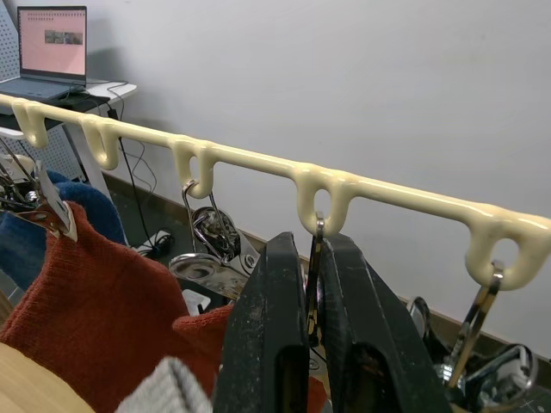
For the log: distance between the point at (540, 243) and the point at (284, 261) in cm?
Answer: Around 5.9 centimetres
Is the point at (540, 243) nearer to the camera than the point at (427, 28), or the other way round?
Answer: The point at (540, 243)
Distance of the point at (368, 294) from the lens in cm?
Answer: Around 6.9 centimetres
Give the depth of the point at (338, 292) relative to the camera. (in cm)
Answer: Around 7.0 centimetres
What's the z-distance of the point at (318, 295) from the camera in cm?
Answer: Around 8.5 centimetres
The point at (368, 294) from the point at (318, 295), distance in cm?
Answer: Around 1.9 centimetres
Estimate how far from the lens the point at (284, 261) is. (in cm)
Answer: Around 7.8 centimetres
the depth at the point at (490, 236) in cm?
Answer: Around 7.9 centimetres
